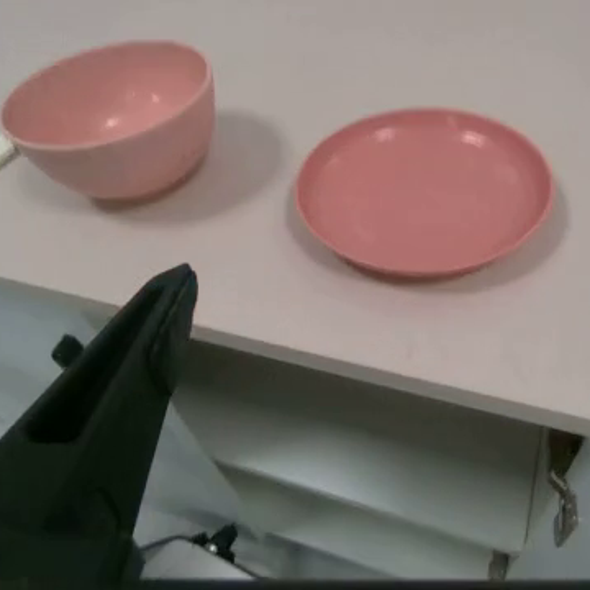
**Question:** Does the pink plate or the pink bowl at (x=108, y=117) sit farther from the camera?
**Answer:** the pink bowl

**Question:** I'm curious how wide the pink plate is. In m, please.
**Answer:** roughly 0.166m

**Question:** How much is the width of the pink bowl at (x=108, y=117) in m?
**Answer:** roughly 0.145m

